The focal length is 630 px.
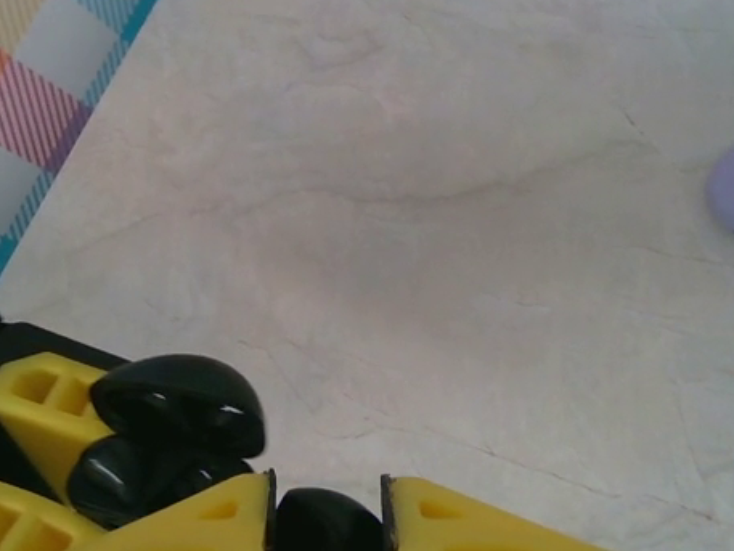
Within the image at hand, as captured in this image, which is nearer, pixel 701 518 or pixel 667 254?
pixel 701 518

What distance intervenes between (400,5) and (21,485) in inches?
16.27

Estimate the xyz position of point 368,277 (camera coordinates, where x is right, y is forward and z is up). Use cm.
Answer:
(0.0, 40.2, -0.1)

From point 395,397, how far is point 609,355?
0.117m

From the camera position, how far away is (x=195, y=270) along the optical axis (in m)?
0.483

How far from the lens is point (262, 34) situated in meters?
0.540

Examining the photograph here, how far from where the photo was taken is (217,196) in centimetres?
49.8

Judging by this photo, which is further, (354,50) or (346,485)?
(354,50)

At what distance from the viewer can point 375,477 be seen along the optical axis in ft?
1.161

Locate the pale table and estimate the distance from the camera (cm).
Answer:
[458,129], 40.6 cm

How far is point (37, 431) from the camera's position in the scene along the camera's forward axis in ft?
0.507

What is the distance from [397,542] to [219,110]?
0.512 meters

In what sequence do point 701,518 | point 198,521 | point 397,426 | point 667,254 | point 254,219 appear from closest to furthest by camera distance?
point 198,521 < point 701,518 < point 667,254 < point 397,426 < point 254,219

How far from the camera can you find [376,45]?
46.6 cm

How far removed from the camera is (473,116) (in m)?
0.403

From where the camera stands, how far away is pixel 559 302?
1.107ft

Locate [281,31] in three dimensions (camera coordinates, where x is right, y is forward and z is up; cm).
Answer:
(-7.2, 52.9, 20.7)

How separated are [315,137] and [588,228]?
0.213 m
